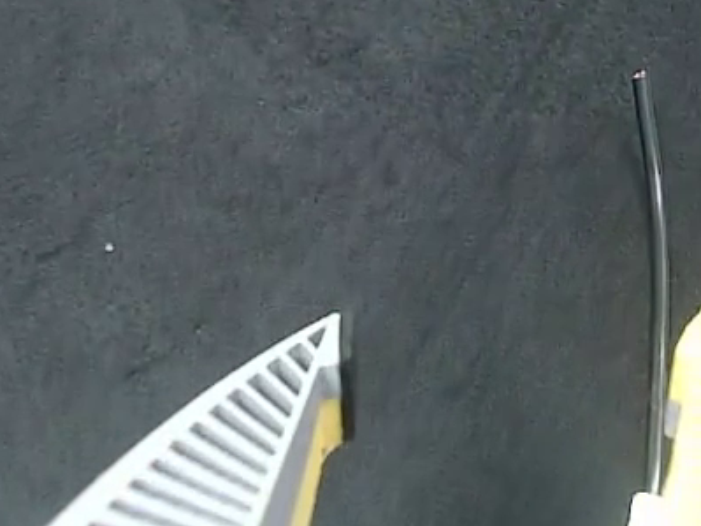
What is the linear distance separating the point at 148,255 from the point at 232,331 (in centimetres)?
3.2

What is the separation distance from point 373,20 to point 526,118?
60 millimetres

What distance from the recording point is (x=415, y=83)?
0.252m

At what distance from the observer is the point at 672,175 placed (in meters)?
0.252

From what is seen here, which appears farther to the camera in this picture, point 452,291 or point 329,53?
point 329,53

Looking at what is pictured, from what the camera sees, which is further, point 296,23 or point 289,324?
point 296,23

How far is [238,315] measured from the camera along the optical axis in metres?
0.222

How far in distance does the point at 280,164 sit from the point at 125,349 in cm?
6.7

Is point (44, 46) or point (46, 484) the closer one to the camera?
point (46, 484)

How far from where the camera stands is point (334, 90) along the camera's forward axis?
24.8 cm

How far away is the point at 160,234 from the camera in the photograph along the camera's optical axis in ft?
0.745

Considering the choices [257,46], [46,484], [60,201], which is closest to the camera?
[46,484]

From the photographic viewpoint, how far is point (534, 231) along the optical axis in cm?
24.0

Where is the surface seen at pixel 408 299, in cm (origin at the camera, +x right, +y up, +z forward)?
(1.7, -1.0, 22.9)

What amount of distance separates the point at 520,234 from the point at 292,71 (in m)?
0.087

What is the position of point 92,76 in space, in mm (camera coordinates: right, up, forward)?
(-77, 56, 240)

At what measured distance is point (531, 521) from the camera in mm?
214

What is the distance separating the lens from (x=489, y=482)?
216 millimetres

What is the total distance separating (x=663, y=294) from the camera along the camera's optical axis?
0.236 m

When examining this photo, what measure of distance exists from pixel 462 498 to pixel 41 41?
0.179 m

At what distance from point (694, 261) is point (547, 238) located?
47 mm

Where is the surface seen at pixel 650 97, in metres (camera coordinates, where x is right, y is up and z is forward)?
(0.101, 0.055, 0.261)

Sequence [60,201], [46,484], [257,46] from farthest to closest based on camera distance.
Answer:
[257,46], [60,201], [46,484]
